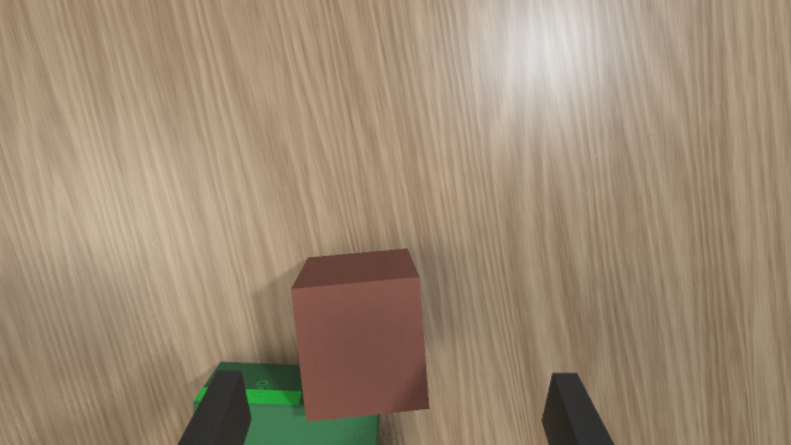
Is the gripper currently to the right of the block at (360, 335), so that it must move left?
yep
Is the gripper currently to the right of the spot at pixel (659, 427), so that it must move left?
nope
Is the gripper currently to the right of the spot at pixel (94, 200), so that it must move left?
yep
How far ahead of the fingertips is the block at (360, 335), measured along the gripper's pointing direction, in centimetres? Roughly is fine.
Estimated 4 centimetres.
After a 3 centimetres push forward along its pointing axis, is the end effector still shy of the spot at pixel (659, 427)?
yep
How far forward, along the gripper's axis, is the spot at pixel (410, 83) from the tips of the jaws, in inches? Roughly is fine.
Something like 4 inches.
